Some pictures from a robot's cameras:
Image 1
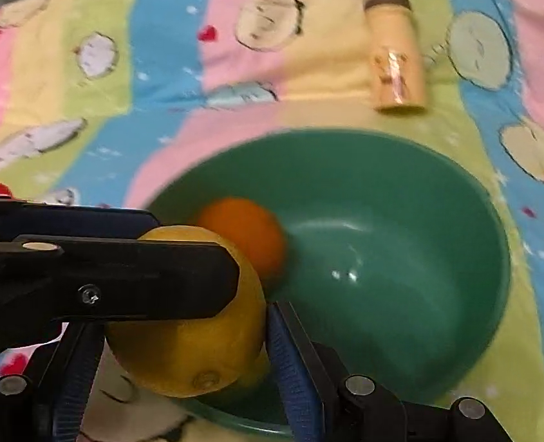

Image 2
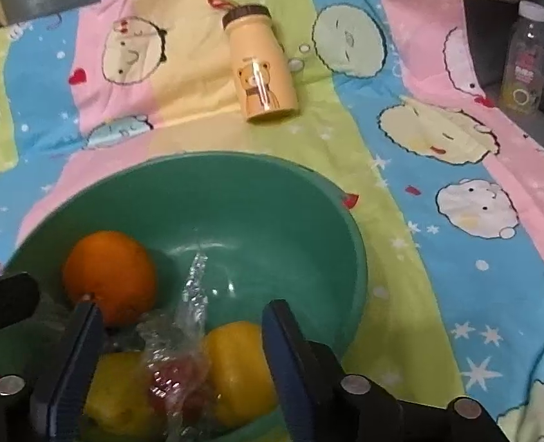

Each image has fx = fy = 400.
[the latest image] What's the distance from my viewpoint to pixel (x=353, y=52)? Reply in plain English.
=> Pixel (x=353, y=52) sits about 0.516 meters away.
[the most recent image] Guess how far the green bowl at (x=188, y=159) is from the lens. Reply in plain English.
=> 0.270 meters or so.
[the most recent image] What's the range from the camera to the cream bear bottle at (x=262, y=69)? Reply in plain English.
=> 0.440 meters or so.
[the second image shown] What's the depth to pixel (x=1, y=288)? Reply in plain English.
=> That's 0.119 meters.
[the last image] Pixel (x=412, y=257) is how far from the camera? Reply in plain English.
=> Somewhere near 0.294 meters.
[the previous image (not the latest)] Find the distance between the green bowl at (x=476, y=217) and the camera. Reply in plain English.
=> The camera is 0.209 meters from the green bowl at (x=476, y=217).
